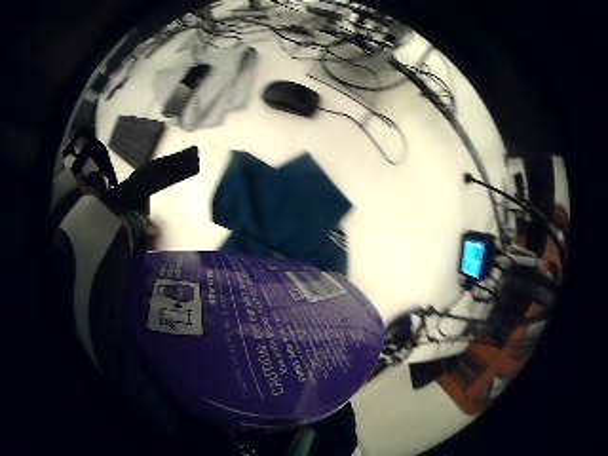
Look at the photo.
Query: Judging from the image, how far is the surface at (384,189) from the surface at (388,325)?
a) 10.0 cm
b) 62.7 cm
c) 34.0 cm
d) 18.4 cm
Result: c
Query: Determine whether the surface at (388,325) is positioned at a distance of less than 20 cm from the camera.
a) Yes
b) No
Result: b
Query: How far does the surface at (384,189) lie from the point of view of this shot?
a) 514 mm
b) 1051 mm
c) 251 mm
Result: c
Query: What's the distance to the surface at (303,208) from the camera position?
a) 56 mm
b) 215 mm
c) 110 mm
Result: b
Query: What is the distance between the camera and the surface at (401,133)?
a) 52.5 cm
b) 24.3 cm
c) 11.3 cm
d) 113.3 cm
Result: b
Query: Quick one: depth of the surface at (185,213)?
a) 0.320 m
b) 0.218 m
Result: b
